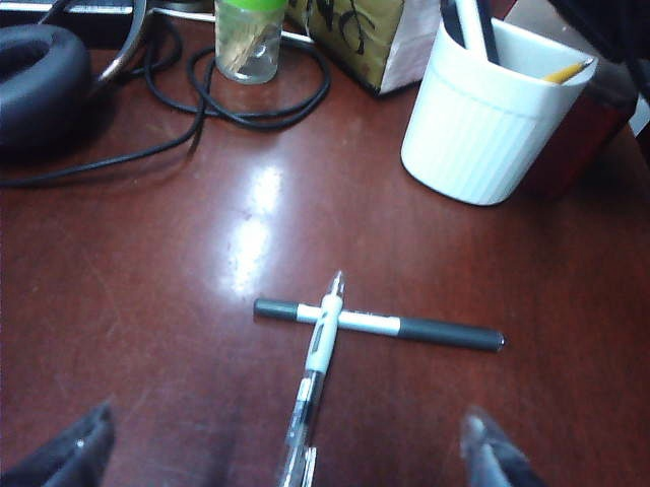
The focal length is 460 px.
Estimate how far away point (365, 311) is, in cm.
25.7
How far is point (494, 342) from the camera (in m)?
0.25
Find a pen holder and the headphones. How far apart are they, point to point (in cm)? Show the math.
Pen holder: at (483, 119), depth: about 26.2 cm
Headphones: at (46, 78), depth: about 25.3 cm
Difference in the image plane: about 24.4 cm
Depth difference = 26.2 - 25.3 = 0.9 cm
Distance = sqrt(difference in the image plane^2 + depth difference^2) = sqrt(24.4^2 + 0.9^2) = 24.4 cm
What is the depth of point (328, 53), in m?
0.39
